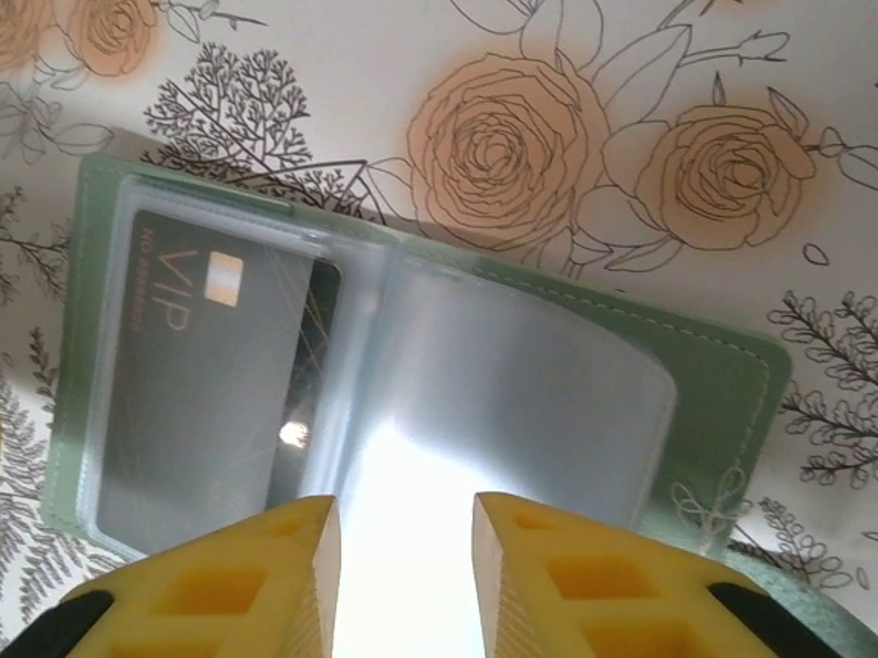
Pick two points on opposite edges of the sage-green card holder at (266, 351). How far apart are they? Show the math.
Actual size ≈ 16.0 cm
Opposite edges: (63, 340), (737, 515)
Apparent size = √((737 - 63)² + (515 - 340)²) = 696 px
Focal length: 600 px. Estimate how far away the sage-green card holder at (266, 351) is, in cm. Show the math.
Distance = focal length · actual size / apparent size = 600 · 16.0 / 696 = 13.8 cm
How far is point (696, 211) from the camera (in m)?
0.11
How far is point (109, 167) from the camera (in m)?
0.14
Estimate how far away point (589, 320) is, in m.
0.12
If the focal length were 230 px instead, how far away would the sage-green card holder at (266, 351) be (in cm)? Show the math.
Distance = focal length · actual size / apparent size = 230 · 16.0 / 696 = 5.3 cm
